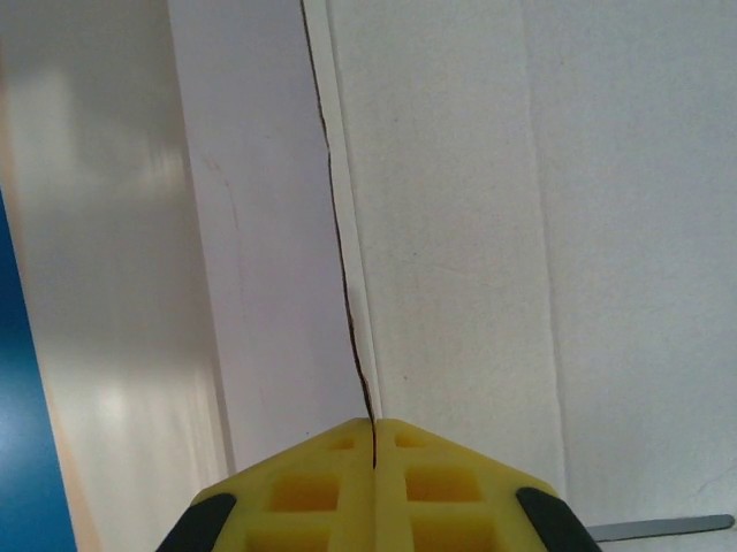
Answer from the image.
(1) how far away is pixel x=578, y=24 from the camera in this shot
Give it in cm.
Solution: ~14.7 cm
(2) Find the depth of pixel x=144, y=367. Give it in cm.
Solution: ~38.4 cm
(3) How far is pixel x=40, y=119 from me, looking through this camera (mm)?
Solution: ~321 mm
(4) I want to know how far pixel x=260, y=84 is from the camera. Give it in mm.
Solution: ~282 mm
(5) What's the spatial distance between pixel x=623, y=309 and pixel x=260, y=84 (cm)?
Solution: ~24.1 cm
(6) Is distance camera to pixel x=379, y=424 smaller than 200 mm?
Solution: yep
